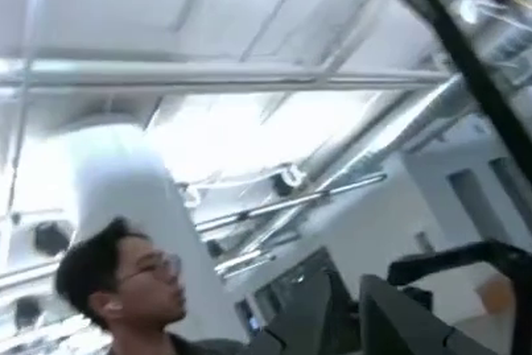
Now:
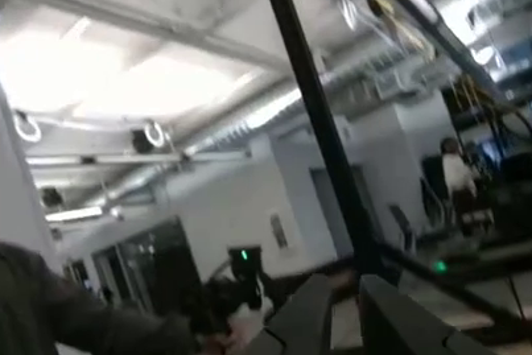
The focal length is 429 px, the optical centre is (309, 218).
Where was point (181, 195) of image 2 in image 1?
[323, 227]
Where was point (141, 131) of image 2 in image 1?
[279, 175]
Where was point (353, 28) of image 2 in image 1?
[473, 23]
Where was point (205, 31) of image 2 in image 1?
[327, 72]
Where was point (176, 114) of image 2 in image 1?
[308, 153]
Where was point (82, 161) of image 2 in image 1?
[238, 218]
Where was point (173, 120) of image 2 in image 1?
[306, 158]
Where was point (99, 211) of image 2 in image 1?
[254, 254]
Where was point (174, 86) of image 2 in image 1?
[303, 128]
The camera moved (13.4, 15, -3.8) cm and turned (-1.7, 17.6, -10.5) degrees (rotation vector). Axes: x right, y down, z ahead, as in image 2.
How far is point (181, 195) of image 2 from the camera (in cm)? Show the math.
Match in image 1: (323, 227)
Lens distortion: small
With the camera's turn undone = (323, 227) rotated by (1.7, -17.6, 10.5) degrees = (188, 204)
Disparity in y = 204 - 195 = 9 px, too small to triangulate
Estimated depth ≈ 542.6 cm
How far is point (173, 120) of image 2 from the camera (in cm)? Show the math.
Match in image 1: (306, 158)
Lens distortion: small
With the camera's turn undone = (306, 158) rotated by (1.7, -17.6, 10.5) degrees = (183, 130)
Disparity in x = 183 - 173 = 10 px
Pixels from centre = 183 - 309 = -126 px
Depth = (focal length × move right - pixels from centre × move ahead) / disparity = (429 × 13.4 - (-126) × (-3.8)) / 10 = (5748.6 - 478.8) / 10 = 5269.8 / 10 = 527.0 cm
